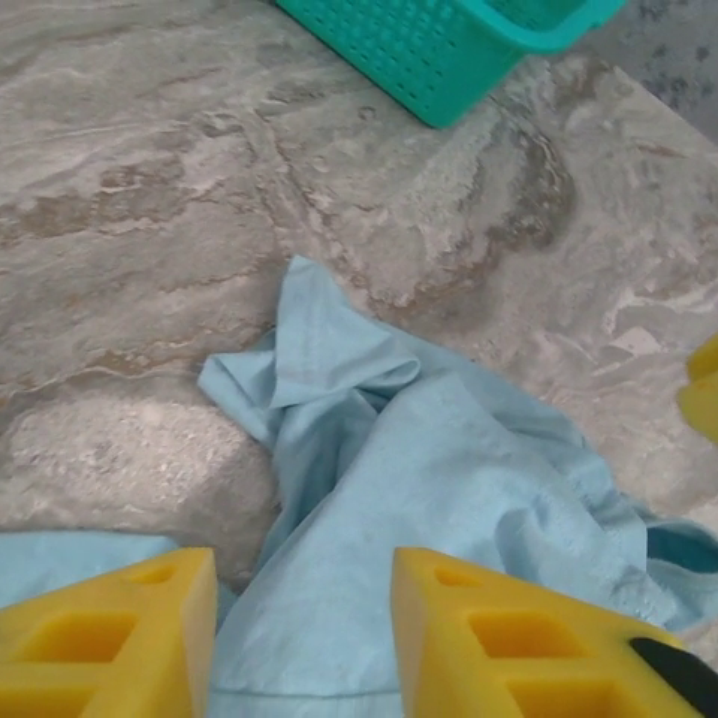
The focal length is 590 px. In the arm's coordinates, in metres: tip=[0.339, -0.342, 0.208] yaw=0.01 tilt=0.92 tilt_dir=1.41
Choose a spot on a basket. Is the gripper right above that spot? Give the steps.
Basket: pixel (434, 53)
Spot straight below the gripper: (226, 615)
Error right in the image ≈ 0.106 m
Error up in the image ≈ 0.310 m
Image right, in the arm's axes = (cos(yaw), sin(yaw)) = (cos(0.01), sin(0.01)) = (1.000, 0.010)
Image up, in the arm's axes = (-sin(yaw), cos(yaw)) = (-0.010, 1.000)
Move = error right * image right + error up * image up = 0.106 * (1.000, 0.010) + 0.310 * (-0.010, 1.000) = (0.103, 0.311) m
New position = tip + move = (0.339, -0.342) + (0.103, 0.311) = (0.442, -0.031) m
Distance to move = sqrt(0.103^2 + 0.311^2) = 0.328 m
Lined up (within 0.02 m)? 0.328 >= 0.02, so no
